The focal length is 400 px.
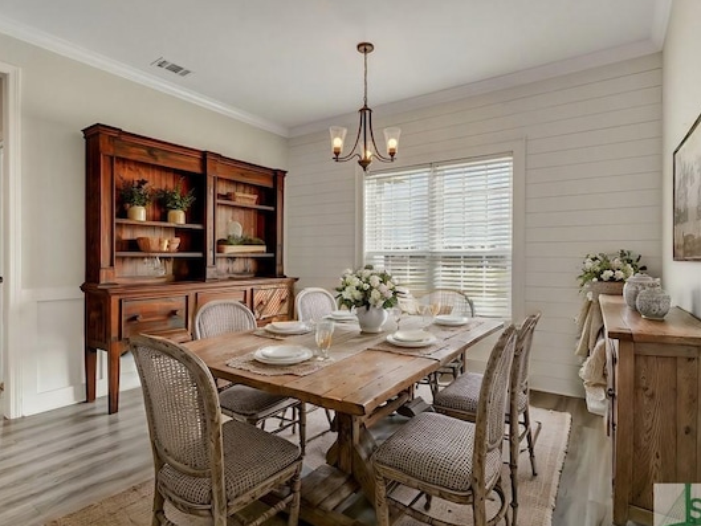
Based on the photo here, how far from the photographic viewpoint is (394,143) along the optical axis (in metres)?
2.94

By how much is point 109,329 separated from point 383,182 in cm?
304

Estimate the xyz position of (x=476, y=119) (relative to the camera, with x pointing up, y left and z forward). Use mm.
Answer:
(1422, -1254, 3905)

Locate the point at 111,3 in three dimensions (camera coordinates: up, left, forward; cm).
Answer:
(175, 160, 274)

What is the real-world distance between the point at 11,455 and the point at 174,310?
140 cm

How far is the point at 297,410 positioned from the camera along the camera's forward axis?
2877 millimetres

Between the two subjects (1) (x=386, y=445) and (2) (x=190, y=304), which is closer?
(1) (x=386, y=445)

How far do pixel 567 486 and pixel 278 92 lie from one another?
407cm

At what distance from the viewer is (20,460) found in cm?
255

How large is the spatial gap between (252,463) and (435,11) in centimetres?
293

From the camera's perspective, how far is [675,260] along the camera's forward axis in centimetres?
245

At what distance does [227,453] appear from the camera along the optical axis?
1.58 m

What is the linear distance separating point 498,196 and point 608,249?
1.06 meters

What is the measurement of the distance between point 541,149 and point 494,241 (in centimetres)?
94

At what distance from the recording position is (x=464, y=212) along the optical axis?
4.06 metres

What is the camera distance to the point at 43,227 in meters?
3.27

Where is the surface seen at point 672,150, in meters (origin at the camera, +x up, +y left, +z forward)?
(0.77, -2.19, 2.63)

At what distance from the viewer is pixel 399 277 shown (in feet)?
14.8

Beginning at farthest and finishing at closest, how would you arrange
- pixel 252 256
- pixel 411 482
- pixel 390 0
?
pixel 252 256 → pixel 390 0 → pixel 411 482

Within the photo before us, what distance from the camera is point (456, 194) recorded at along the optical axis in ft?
13.4

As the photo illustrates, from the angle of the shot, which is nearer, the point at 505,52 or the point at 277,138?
the point at 505,52

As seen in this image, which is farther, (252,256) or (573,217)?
(252,256)

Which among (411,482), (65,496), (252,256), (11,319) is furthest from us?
(252,256)
